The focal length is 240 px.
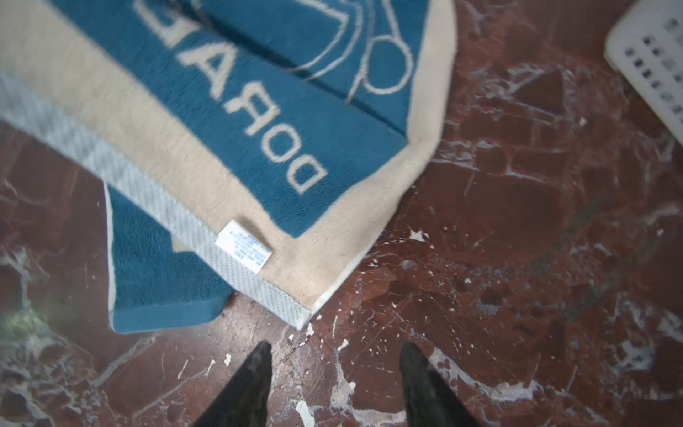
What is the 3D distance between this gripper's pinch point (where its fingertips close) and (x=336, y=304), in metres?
0.10

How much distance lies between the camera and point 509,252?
0.19 m

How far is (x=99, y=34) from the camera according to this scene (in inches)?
4.70

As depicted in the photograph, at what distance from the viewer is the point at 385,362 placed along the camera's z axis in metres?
0.19

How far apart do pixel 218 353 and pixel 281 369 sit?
0.05m

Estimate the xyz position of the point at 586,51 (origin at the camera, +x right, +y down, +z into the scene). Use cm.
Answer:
(21.5, -12.9, 20.4)

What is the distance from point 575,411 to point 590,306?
0.249 ft

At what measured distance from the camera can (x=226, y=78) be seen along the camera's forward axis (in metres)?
0.14

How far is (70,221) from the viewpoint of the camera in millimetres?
198

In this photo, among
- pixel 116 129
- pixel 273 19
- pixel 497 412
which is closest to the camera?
pixel 116 129

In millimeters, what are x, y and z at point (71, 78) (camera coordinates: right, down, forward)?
(-132, -64, 121)

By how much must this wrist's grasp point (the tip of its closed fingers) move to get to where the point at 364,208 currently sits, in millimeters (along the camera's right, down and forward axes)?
(24, -54, 83)

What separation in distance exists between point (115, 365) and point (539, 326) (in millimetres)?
336

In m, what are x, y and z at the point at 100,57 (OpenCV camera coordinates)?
(-0.118, -0.075, 0.122)

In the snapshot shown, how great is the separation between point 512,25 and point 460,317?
0.23m

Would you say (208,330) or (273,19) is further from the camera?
(208,330)

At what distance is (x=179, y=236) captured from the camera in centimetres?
16.6

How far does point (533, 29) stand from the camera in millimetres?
206

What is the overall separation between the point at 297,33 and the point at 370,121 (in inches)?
3.00

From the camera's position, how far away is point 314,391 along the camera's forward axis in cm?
18.7

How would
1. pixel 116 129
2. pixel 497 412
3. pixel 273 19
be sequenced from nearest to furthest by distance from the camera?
pixel 116 129, pixel 273 19, pixel 497 412

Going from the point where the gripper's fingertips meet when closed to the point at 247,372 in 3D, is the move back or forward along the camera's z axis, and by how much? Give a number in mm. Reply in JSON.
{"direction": "back", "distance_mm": 19}

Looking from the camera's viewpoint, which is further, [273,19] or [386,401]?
[386,401]

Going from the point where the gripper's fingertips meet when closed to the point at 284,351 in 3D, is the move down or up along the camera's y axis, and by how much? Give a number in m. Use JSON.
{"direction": "down", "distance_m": 0.050}

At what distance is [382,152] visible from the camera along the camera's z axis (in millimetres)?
181

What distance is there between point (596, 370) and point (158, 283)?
34.6 centimetres
